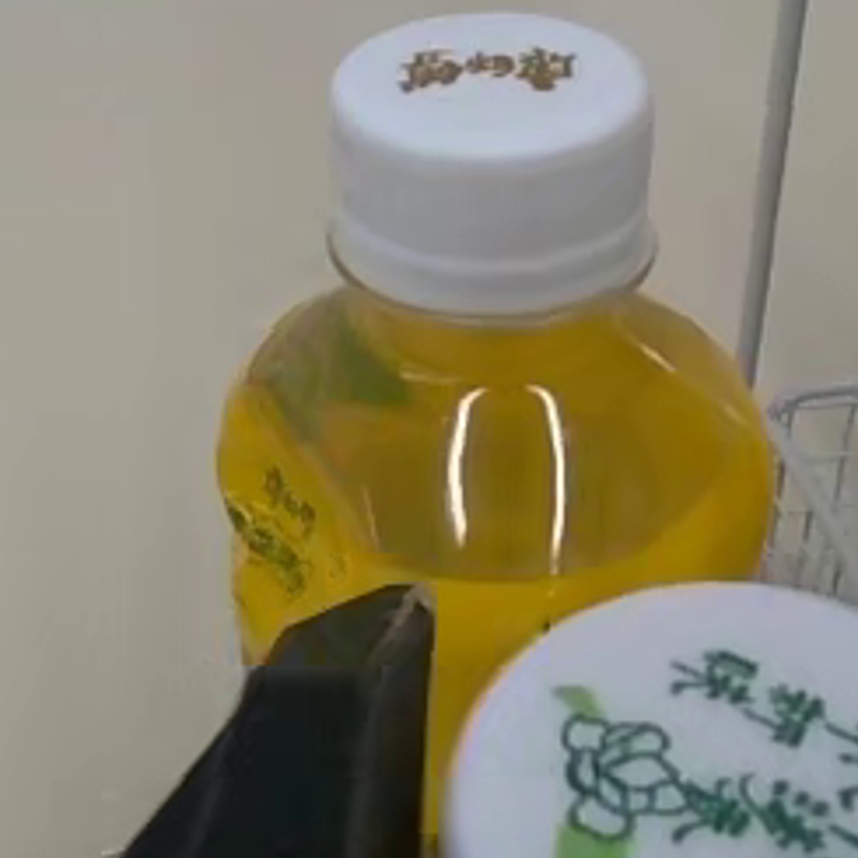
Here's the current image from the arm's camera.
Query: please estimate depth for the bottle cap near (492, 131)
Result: Roughly 117 mm from the viewpoint.
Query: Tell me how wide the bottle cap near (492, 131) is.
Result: My estimate is 28 mm.
